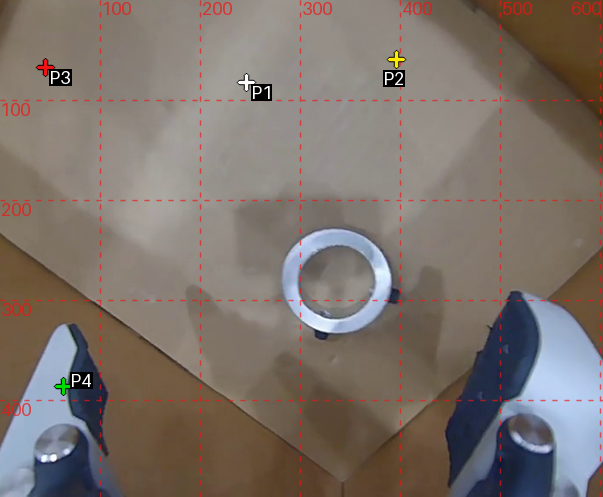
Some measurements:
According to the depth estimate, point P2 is 0.18 m from the camera.
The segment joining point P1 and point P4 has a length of 0.15 m.
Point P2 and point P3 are 0.16 m apart.
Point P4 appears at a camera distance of 0.09 m.
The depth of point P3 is 0.20 m.
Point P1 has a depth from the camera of 0.19 m.
